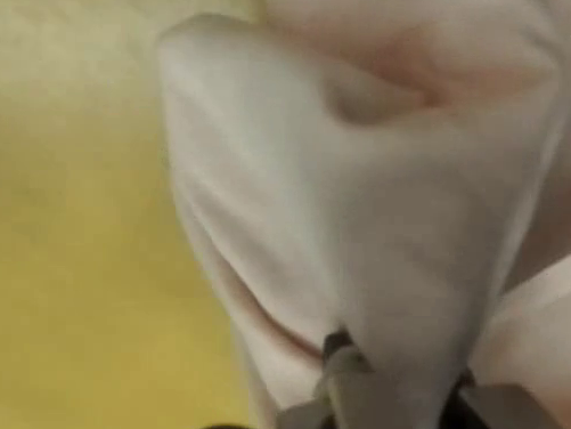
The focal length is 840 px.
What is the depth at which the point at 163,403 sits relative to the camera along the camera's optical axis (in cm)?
46.2

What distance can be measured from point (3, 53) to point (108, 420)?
0.233 meters

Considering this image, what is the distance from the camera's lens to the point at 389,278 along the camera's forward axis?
0.144 metres

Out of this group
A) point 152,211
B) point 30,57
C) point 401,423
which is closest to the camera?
point 401,423

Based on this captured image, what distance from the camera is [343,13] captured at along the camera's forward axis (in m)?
0.176

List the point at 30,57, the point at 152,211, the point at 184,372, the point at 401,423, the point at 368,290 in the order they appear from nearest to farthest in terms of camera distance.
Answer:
the point at 401,423
the point at 368,290
the point at 30,57
the point at 152,211
the point at 184,372

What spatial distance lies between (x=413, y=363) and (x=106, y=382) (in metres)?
0.339

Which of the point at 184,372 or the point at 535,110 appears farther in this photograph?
the point at 184,372

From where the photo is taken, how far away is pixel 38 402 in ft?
1.515

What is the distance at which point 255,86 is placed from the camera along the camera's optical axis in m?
0.156

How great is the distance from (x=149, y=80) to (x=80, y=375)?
0.190 metres

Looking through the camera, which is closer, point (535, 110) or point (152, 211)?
point (535, 110)

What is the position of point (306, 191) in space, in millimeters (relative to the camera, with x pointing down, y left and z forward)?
(-4, -3, 150)

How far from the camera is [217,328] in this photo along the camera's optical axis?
0.422 metres

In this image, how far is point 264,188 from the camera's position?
15.6 cm

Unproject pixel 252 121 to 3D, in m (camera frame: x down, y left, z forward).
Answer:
(-0.017, 0.006, 0.156)

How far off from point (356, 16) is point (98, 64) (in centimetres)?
17.9

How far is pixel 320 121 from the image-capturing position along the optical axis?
149mm

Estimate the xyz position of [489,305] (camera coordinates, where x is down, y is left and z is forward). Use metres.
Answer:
(0.016, -0.034, 0.144)

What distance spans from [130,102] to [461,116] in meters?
0.216

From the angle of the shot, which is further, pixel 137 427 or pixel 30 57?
pixel 137 427

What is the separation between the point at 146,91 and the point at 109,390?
0.634 feet

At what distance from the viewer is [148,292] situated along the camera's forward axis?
0.407 meters
